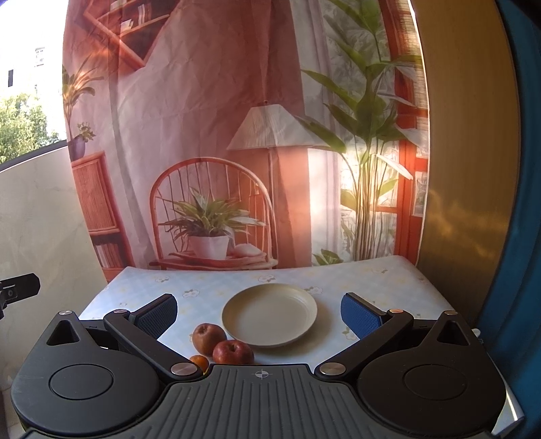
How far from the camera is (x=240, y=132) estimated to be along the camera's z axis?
0.654 meters

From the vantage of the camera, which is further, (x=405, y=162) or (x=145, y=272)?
(x=145, y=272)

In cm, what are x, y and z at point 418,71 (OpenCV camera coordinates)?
(46.6, -48.5, 51.2)

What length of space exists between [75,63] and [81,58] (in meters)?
0.039

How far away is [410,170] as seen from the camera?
645mm

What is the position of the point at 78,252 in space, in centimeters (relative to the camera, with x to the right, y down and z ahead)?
(-86.4, 7.3, 97.8)

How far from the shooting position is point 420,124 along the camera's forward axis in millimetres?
578

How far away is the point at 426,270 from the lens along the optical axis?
739mm

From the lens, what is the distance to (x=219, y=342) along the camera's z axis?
1.351 feet

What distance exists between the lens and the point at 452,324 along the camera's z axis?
2.71 inches

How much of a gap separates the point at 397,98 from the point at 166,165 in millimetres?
715

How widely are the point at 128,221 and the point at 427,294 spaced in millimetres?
934

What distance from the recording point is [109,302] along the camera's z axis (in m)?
0.596

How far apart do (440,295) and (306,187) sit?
47.2 centimetres

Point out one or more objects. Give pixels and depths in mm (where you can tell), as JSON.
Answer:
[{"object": "small orange fruit", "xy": [200, 361]}, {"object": "desk", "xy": [389, 280], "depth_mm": 572}, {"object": "empty plate", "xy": [269, 316], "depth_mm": 515}]

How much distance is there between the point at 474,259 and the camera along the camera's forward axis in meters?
0.600

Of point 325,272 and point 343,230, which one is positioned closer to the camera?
point 325,272
